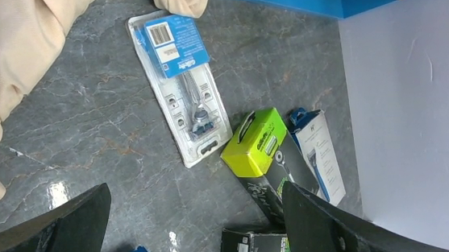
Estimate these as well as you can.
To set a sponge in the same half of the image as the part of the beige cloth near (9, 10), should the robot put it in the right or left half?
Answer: left
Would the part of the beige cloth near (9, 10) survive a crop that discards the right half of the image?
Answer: yes
